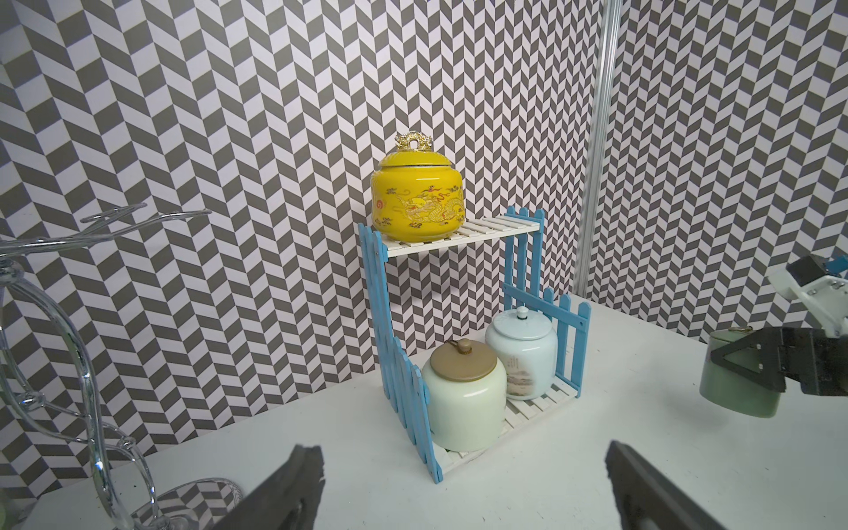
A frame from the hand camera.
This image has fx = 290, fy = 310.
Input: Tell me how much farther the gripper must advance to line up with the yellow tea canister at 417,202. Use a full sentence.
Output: For the fingertips to be even with the yellow tea canister at 417,202, the arm must advance 31.4 centimetres.
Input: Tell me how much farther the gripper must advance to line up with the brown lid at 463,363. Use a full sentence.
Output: For the fingertips to be even with the brown lid at 463,363, the arm must advance 26.6 centimetres.
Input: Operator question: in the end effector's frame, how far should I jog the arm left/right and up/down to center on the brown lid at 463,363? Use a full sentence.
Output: The in-plane displacement from the gripper axis to the brown lid at 463,363 amounts to 2.0 centimetres right and 19.6 centimetres down.
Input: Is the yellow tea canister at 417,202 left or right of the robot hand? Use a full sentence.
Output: Relative to the end effector, the yellow tea canister at 417,202 falls on the left.
